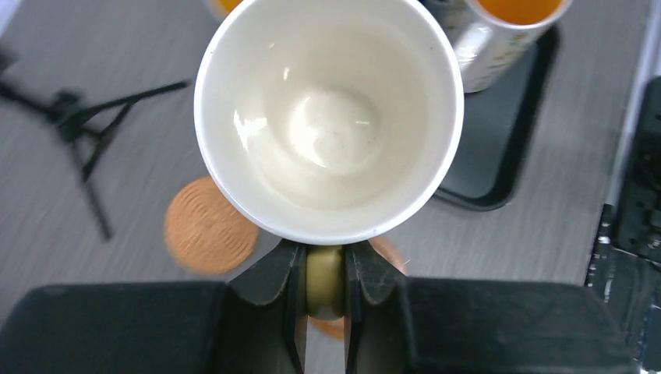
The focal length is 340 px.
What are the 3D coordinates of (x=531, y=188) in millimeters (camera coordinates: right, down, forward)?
(216, -1, 359)

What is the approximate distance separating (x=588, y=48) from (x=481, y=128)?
0.164 m

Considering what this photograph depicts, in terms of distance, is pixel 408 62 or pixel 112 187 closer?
pixel 408 62

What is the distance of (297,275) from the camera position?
8.9 centimetres

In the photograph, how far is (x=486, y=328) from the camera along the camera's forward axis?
3.1 centimetres

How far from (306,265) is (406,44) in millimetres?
75

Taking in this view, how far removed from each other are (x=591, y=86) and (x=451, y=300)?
464mm

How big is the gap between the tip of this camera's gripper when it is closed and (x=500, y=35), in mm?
227

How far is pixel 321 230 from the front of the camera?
4.07 inches

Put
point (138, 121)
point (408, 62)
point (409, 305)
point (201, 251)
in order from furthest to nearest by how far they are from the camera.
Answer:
point (138, 121) → point (201, 251) → point (408, 62) → point (409, 305)

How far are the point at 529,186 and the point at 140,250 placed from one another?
417 mm

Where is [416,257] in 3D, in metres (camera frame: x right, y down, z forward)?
(0.089, 0.070, 0.347)

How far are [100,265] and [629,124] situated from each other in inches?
23.25

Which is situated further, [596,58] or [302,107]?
[596,58]

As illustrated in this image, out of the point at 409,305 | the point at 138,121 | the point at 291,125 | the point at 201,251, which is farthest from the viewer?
the point at 138,121

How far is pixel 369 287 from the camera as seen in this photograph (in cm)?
7.7

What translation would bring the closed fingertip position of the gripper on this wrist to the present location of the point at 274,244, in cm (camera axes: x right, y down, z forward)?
(-5.5, 3.9, 20.0)

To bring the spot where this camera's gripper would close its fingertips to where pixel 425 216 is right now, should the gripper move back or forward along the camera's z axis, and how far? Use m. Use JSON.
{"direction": "forward", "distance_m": 0.204}

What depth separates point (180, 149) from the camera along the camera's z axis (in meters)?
0.367

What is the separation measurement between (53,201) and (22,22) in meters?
0.223

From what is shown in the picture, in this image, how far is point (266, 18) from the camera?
0.098m

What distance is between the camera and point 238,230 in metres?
0.347

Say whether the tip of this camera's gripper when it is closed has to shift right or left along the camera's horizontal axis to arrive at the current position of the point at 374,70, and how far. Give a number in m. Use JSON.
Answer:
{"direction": "right", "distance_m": 0.018}

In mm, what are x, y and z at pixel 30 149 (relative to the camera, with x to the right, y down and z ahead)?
(-330, -44, 367)

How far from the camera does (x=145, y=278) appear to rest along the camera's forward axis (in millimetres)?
343

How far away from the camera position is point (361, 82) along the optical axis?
4.75 inches

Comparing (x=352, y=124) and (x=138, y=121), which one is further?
(x=138, y=121)
